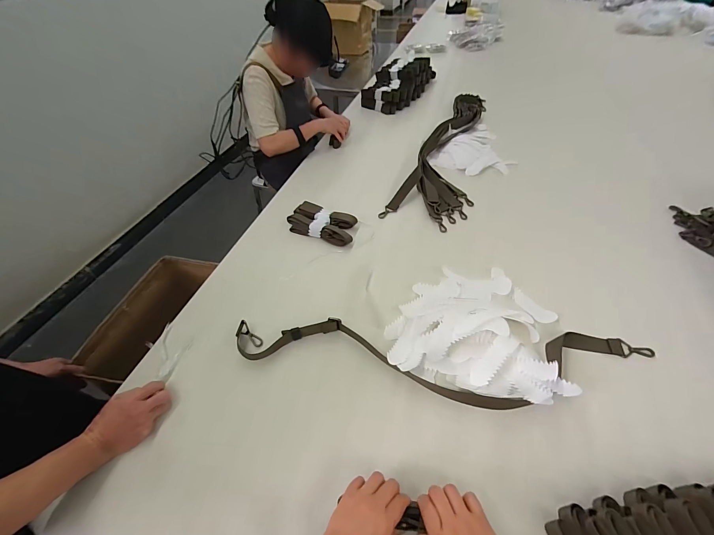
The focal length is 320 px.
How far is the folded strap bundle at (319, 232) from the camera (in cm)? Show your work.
Opposite edges: (287, 220), (352, 241)
True span ≈ 19.4 cm
Span in the image = sqrt((352 - 287)^2 + (241 - 220)^2) = 68 px
Distance from the camera = focal length * true span / span in the image = 320 * 19.4 / 68 = 91.3 cm
